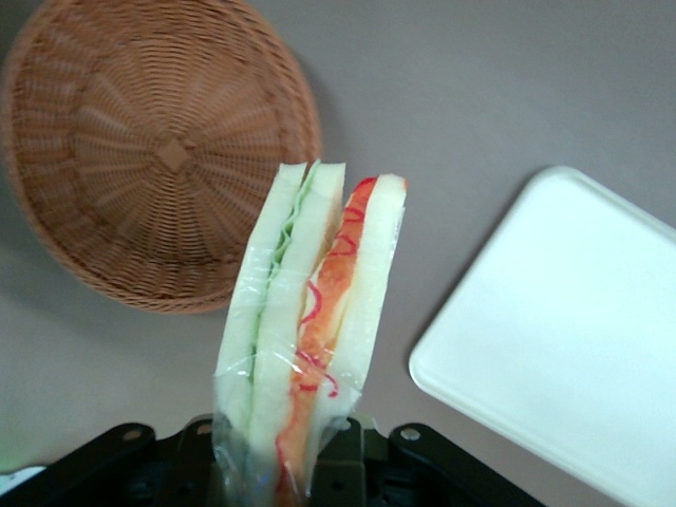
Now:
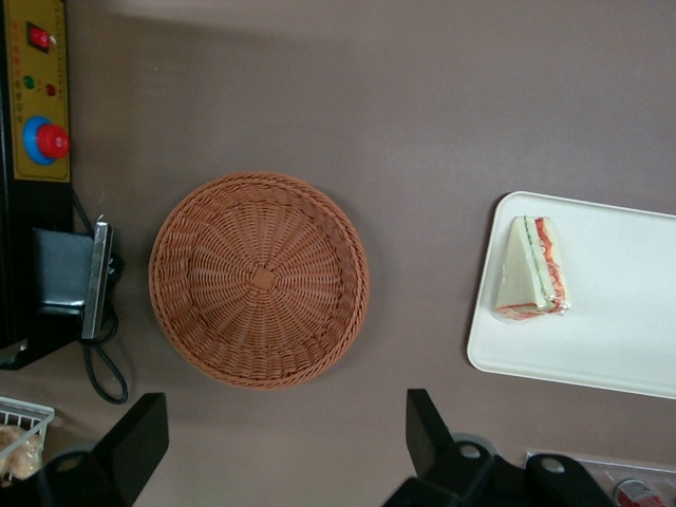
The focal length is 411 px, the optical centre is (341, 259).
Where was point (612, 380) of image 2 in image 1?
[573, 458]
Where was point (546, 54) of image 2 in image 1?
out of view
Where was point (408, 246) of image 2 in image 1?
hidden
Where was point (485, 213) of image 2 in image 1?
[510, 184]
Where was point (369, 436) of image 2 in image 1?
hidden
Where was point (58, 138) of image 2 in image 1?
out of view
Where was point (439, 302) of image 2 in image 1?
[400, 280]
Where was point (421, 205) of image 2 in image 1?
[429, 138]
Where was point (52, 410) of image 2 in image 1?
out of view
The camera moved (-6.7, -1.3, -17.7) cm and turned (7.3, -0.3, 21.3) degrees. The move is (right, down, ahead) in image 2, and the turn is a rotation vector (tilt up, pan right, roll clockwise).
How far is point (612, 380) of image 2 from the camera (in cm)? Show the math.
Same point in image 1: (573, 458)
Lens distortion: small
Corrected for the turn = (573, 458) rotated by (-7.3, 0.3, -21.3) degrees = (659, 419)
Shift in x = 659 − 612 = 47 px
Pixels from centre = 659 − 341 = 318 px
Depth = (focal length × move right − pixels from centre × move ahead) ÷ shift = (411 × (-6.7) − 318 × (-17.7)) ÷ 47 = (-2753.7 − (-5628.6)) ÷ 47 = 2874.9 ÷ 47 = 61.2 cm
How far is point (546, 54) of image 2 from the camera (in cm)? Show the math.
Same point in image 1: out of view, so can't triangulate
Depth ≈ 55.1 cm
